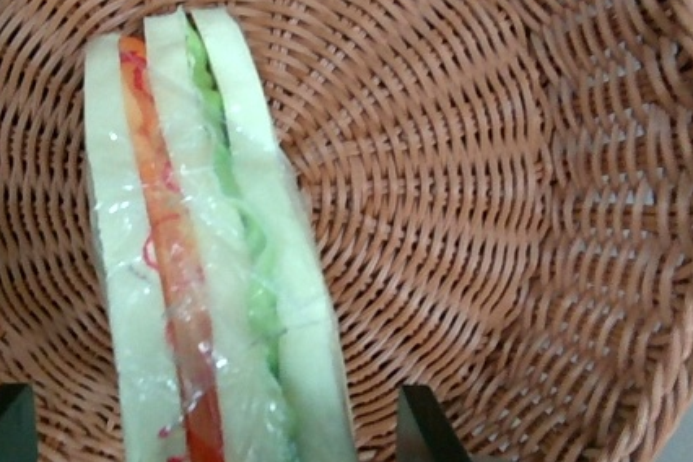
[request] To center the gripper on the basket located at (x=524, y=122), go left or right? Format: JSON
[reply] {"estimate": "right"}
[request] What's the approach-axis offset to the basket located at (x=524, y=122) from the fingertips, in mm? No need to be exact. Format: JSON
[reply] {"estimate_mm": 62}
[request] Should the gripper go up or down in the onboard camera view so it's aimed squarely at the sandwich located at (x=215, y=318)? Format: JSON
[reply] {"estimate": "up"}
